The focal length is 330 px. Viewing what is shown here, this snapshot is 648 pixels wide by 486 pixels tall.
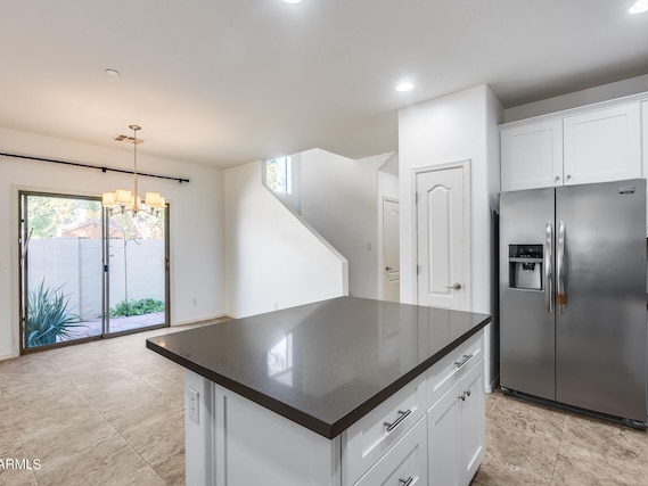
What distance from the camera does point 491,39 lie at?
87.8 inches

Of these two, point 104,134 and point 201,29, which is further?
point 104,134

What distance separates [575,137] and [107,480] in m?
4.10

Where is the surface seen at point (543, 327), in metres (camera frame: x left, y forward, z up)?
(-1.74, 2.60, -0.67)

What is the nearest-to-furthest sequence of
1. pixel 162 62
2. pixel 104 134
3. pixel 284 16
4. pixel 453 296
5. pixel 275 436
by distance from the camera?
pixel 275 436 → pixel 284 16 → pixel 162 62 → pixel 453 296 → pixel 104 134

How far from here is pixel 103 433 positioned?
238cm

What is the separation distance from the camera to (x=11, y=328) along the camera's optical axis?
400 cm

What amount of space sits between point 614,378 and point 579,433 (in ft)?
1.52

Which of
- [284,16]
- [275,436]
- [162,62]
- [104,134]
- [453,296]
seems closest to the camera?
[275,436]

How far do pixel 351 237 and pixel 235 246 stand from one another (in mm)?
2080

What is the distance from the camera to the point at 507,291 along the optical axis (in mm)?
2784

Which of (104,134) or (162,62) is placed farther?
(104,134)

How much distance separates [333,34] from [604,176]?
2373 millimetres

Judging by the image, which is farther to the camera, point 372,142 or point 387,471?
point 372,142

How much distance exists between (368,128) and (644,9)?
2434 mm

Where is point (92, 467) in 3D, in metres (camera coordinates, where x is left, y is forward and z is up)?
(1.40, 2.02, -1.36)

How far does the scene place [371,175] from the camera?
216 inches

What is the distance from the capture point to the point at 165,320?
5359 millimetres

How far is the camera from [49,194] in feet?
14.1

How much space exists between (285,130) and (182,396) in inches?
120

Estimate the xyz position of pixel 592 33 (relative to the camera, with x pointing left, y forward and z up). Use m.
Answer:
(-1.78, 2.18, 1.39)

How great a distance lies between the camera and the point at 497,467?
1941 millimetres

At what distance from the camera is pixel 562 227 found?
8.19 ft
